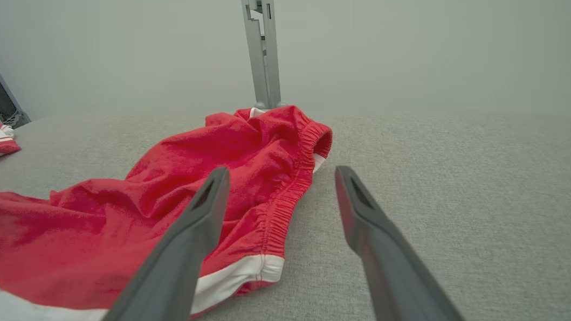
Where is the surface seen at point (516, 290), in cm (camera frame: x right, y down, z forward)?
(15.4, 8.7, 18.0)

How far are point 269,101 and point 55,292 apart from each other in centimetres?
69.6

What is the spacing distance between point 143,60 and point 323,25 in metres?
0.542

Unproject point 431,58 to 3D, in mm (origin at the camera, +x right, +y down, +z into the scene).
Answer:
(359, -251, 658)

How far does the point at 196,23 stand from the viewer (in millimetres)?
696

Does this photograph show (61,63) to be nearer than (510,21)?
No

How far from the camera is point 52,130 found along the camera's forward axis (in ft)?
1.476

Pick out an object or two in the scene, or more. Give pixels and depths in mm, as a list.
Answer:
- grey post (261, 36): 697 mm
- gathered elastic waistband (297, 178): 236 mm

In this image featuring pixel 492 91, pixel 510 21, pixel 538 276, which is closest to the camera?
pixel 538 276

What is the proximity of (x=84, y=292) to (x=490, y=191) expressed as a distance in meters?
0.335

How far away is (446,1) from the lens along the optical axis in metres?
0.587

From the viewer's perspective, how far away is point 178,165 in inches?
8.44

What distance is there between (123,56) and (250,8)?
0.436 m

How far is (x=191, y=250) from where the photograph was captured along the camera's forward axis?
73mm

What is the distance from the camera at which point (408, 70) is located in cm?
68.3

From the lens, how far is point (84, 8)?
0.710 m

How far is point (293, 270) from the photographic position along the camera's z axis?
200mm

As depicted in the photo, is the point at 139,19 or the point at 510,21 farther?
the point at 139,19
